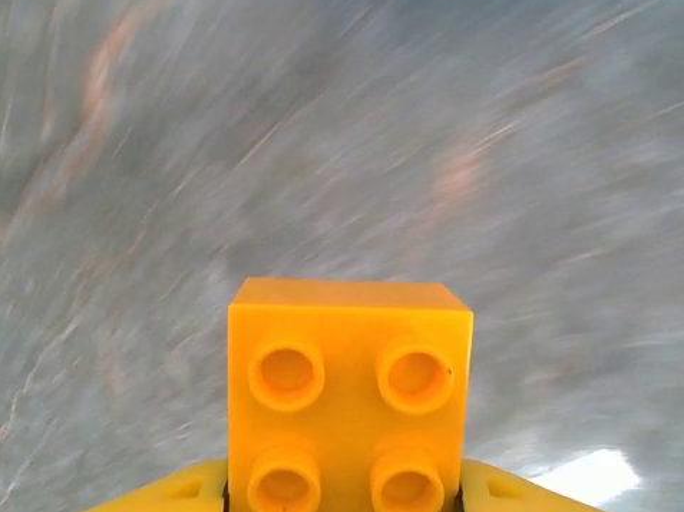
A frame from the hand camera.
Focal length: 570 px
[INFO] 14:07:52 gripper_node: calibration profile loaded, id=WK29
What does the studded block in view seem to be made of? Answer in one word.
Plastic

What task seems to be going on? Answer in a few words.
Moving a toy brick

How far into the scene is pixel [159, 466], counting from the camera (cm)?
about 17.1 cm

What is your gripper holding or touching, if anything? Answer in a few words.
An orange toy brick

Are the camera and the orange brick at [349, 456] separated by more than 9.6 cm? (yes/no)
no

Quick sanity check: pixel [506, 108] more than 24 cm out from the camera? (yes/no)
no

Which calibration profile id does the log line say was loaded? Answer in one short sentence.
The loaded calibration profile id is WK29.

